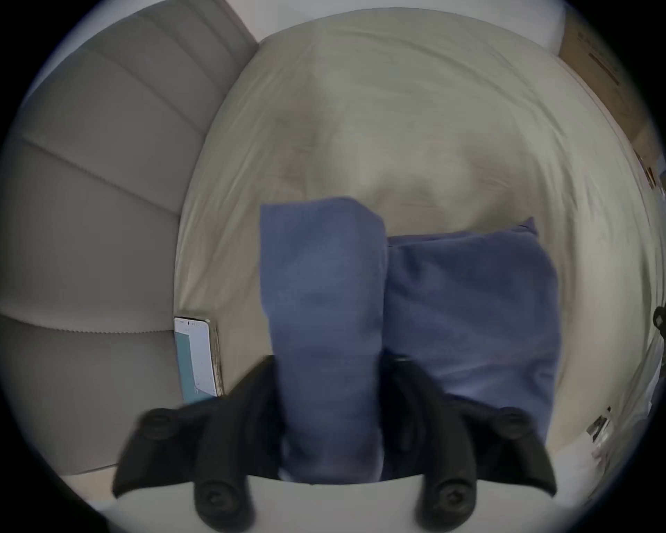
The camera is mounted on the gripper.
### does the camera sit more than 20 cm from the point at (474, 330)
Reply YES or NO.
NO

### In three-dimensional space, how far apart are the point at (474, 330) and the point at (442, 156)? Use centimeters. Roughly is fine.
15 cm

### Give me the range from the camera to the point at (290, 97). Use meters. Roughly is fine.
0.21 m

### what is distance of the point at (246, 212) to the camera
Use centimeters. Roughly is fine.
19 cm

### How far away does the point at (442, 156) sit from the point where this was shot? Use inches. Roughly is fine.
5 in

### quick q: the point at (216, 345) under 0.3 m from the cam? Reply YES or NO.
YES

